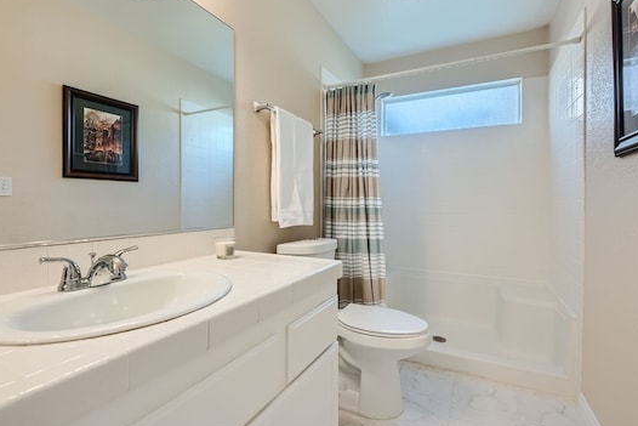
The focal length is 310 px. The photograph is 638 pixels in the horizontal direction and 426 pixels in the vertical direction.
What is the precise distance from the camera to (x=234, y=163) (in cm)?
149

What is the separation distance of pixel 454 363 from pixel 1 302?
81.7 inches

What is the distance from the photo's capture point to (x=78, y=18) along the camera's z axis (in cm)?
92

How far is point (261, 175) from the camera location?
1.67m

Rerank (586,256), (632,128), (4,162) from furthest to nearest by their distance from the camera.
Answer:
(586,256), (632,128), (4,162)

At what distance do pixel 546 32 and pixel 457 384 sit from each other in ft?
8.52

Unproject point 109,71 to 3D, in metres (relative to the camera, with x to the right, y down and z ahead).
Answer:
(-0.69, -0.47, 1.02)

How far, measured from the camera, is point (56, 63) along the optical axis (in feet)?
2.87

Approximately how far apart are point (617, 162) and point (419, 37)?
70.5 inches

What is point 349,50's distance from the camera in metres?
2.68

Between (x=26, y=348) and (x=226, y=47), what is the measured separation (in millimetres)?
1347

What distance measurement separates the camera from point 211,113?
4.49 feet

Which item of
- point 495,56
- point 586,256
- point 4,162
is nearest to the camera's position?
point 4,162

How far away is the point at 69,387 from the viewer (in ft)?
1.42

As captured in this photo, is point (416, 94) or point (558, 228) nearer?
point (558, 228)

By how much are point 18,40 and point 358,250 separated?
1.81m

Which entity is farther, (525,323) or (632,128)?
(525,323)

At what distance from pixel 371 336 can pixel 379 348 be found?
61 mm

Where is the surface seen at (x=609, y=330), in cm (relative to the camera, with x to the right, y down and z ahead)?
(117, 47, 126)

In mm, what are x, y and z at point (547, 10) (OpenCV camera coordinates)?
(1593, -1414, 2108)

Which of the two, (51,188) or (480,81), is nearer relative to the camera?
(51,188)

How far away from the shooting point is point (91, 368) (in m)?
0.46

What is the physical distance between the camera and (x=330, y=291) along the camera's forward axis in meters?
1.15
